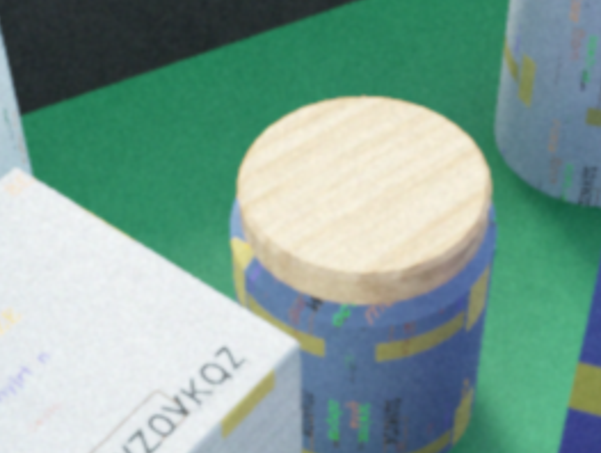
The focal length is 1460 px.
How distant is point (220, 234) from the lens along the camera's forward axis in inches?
24.00

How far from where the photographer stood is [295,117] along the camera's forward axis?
1.596 ft

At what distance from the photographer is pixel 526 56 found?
22.75 inches

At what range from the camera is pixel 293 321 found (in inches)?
18.15

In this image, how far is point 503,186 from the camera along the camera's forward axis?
625mm

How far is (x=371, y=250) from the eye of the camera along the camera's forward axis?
17.61 inches

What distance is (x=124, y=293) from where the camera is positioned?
37.0 cm

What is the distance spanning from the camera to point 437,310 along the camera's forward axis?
457mm

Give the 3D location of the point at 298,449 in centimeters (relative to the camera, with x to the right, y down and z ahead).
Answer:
(-0.1, 6.0, 39.2)

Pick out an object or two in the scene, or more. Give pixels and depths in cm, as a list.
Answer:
- jar (371, 277): 44.2 cm
